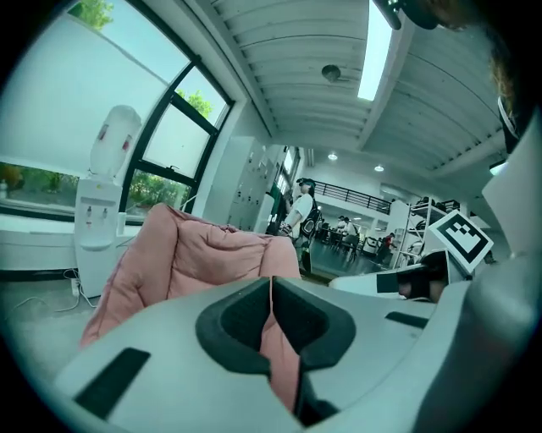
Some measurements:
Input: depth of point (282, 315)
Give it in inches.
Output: 3.4 inches
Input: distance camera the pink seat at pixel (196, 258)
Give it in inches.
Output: 17.1 inches
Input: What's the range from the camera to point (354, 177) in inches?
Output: 152.0 inches
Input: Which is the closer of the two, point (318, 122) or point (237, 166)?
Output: point (237, 166)
